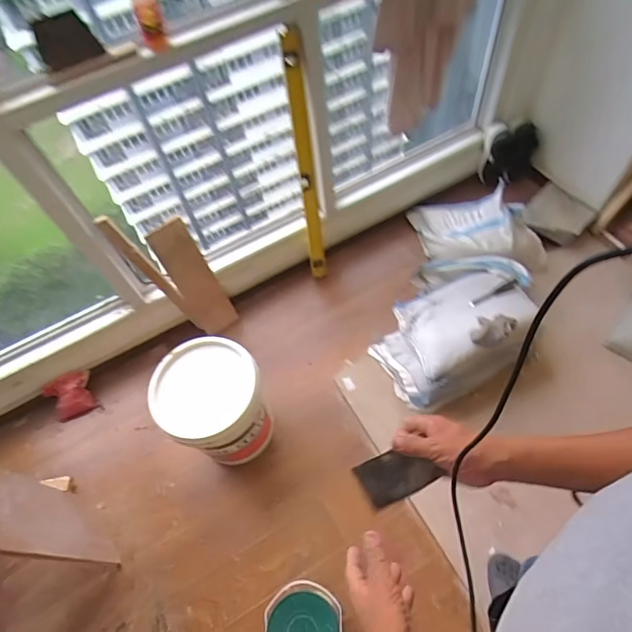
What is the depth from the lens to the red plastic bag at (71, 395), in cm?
156.6
